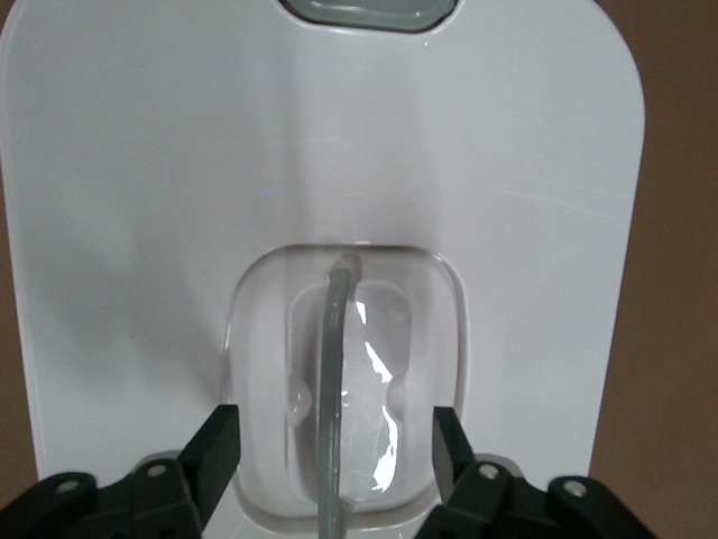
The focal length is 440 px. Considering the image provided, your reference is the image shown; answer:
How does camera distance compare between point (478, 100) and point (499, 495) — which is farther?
point (478, 100)

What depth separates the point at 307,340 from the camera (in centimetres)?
16.0

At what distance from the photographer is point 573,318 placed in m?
0.194

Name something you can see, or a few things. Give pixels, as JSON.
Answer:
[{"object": "clear handle", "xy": [334, 371]}]

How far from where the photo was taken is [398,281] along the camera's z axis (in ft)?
0.528

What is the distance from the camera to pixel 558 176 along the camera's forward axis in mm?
177

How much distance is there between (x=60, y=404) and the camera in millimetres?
164

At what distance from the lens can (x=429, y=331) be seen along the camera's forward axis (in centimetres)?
16.7

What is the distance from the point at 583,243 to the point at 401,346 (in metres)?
0.092

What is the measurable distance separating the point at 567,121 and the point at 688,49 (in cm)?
24.4

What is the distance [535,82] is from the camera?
0.166m

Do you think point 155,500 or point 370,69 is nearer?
point 155,500

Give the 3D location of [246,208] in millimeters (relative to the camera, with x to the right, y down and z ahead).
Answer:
(-44, -25, 164)

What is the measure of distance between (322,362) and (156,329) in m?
0.067

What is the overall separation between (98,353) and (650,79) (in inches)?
15.52

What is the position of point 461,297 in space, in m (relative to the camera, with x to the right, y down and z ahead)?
(0.037, 0.009, 0.165)

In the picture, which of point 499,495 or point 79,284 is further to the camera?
point 79,284

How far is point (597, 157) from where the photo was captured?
0.178 metres
